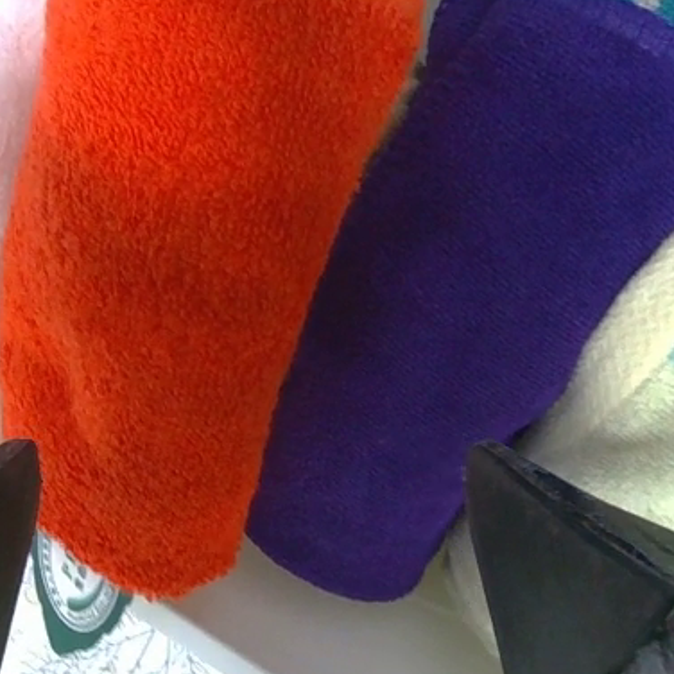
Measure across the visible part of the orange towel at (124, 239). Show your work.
Actual size ≈ 6.2 cm
Edges: (9, 223), (321, 268)
Size in the image = sqrt((321 - 9)^2 + (268 - 223)^2) = 315 px
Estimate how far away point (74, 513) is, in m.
0.165
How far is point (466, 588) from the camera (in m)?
0.198
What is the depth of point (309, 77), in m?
0.127
